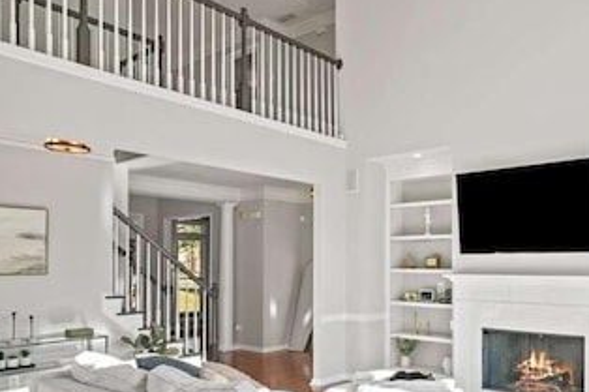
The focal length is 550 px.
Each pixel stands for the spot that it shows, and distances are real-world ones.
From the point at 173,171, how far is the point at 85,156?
148 cm

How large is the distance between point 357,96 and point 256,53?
1216mm

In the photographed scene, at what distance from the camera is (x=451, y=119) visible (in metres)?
5.42

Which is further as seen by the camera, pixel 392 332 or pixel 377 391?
pixel 392 332

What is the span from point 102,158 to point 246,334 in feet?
12.6

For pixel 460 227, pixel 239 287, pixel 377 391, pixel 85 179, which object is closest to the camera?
pixel 377 391

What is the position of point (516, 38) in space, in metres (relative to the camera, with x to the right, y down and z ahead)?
(2.06, -1.45, 4.98)

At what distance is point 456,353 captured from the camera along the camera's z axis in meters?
4.99

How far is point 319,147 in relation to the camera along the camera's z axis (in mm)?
6248

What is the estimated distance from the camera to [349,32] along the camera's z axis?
6.70 metres

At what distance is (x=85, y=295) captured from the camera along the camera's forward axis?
6.07 m

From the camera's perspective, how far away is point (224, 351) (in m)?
8.65

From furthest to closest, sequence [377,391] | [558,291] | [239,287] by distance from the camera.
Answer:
[239,287]
[558,291]
[377,391]

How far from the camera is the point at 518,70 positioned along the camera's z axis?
4933 mm

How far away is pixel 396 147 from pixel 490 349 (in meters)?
2.36

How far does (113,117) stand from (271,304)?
4.77 meters

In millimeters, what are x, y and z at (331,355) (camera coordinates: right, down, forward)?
(426, 1824, 6123)

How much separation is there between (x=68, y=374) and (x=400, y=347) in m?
3.45

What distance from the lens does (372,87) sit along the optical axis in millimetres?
6291

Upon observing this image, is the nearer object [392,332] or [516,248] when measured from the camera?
[516,248]

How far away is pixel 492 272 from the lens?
491 cm

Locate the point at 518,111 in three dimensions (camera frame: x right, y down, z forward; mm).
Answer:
(2065, -780, 4882)

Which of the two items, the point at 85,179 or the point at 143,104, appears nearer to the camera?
the point at 143,104
